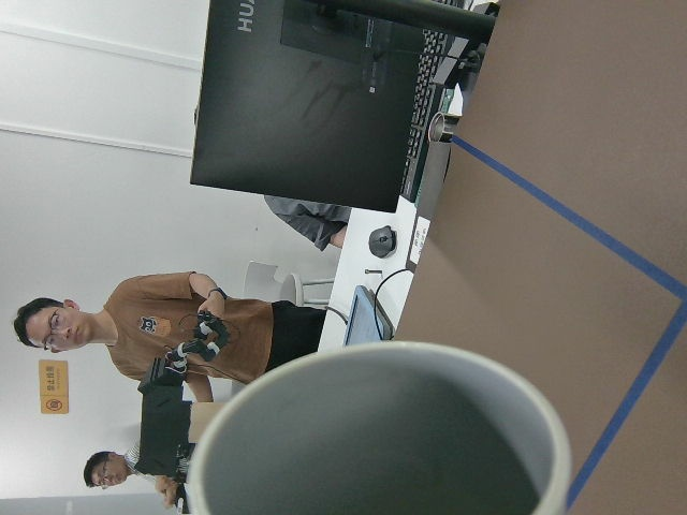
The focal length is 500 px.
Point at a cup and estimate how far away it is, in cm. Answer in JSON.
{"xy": [382, 428], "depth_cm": 17.1}
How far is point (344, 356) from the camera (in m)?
0.161
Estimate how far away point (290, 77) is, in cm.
70.1
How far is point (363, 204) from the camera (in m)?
0.769
